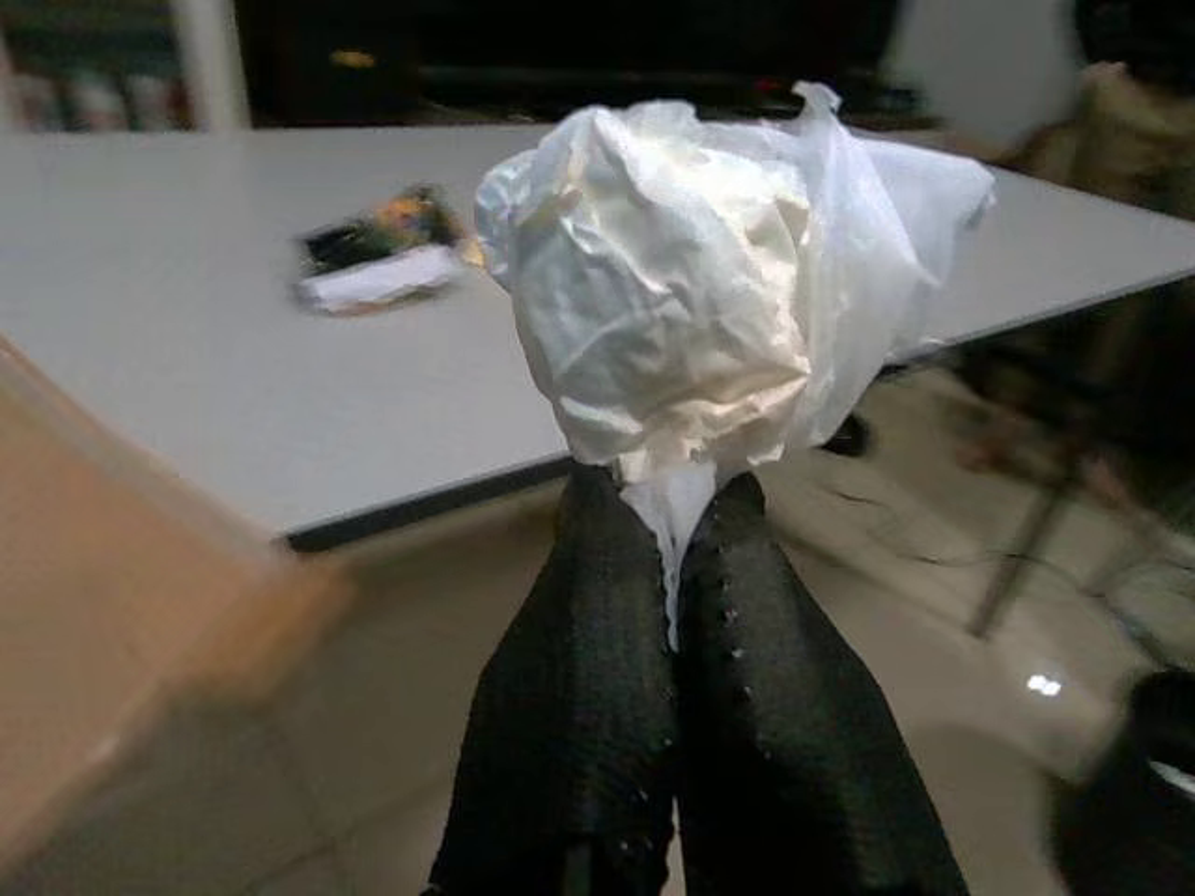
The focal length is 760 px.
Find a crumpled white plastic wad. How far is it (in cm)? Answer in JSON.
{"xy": [691, 280], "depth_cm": 8.1}
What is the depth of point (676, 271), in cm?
8.1
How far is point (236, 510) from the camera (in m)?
0.271
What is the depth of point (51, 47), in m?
0.998
